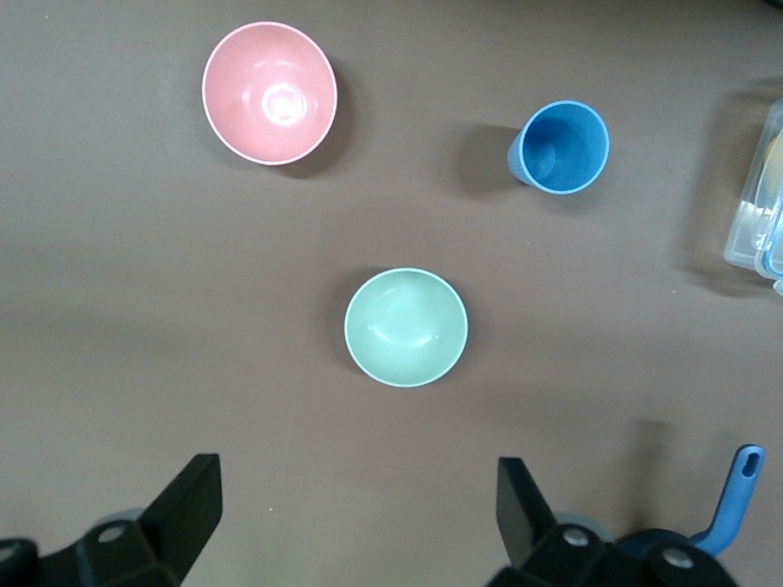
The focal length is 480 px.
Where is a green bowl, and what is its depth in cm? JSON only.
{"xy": [406, 318], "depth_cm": 57.2}
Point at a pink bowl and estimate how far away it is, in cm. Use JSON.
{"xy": [270, 86], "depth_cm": 50.9}
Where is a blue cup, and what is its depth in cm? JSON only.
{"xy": [558, 153], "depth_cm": 52.7}
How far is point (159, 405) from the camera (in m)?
0.596
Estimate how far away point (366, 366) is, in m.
0.540
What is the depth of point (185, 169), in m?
0.539
